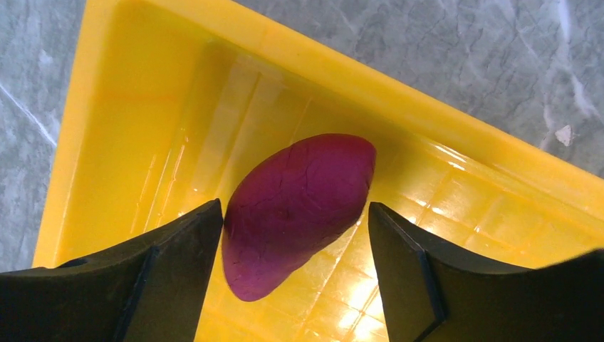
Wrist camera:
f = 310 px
Follow the gripper's pointing line: does it get within 30 millimetres of the yellow tray @ (204, 85)? Yes or no?
=> No.
Would the gripper still be short of the yellow tray @ (204, 85) after advancing 20 millimetres in the direction it points? Yes or no?
=> Yes.
